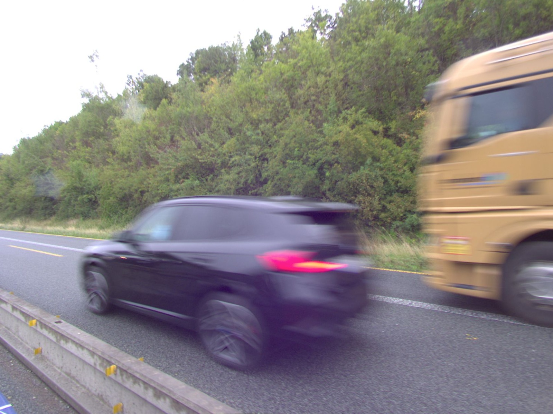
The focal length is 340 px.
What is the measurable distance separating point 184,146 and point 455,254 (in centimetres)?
2160

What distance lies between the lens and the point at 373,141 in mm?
12483

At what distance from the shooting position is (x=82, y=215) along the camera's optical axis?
2671 centimetres

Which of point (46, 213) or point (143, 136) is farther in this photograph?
point (46, 213)

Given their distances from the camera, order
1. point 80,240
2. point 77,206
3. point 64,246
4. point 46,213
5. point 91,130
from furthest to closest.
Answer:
point 91,130 → point 46,213 → point 77,206 → point 80,240 → point 64,246

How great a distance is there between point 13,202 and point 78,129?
1146 cm

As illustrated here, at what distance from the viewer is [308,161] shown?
47.2ft

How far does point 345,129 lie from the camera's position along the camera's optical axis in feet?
41.4

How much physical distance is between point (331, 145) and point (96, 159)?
30.1 metres

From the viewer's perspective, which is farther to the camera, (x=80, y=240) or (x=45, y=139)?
(x=45, y=139)

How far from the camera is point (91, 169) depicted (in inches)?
1275

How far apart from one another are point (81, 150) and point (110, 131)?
440 centimetres

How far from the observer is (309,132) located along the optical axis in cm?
1534

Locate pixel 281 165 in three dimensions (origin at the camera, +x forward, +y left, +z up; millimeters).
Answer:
(14170, -185, 1666)

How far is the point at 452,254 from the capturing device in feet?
9.97

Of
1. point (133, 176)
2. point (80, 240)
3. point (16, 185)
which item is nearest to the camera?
point (80, 240)

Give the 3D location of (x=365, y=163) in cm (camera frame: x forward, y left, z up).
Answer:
(1342, -338, 162)

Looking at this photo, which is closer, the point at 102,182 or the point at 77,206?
the point at 102,182

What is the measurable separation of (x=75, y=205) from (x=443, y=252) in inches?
1207

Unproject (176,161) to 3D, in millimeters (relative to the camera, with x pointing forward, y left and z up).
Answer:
(20548, 6069, 2664)

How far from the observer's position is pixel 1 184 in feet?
158

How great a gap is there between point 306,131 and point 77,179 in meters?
21.8

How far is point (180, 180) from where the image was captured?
2005cm
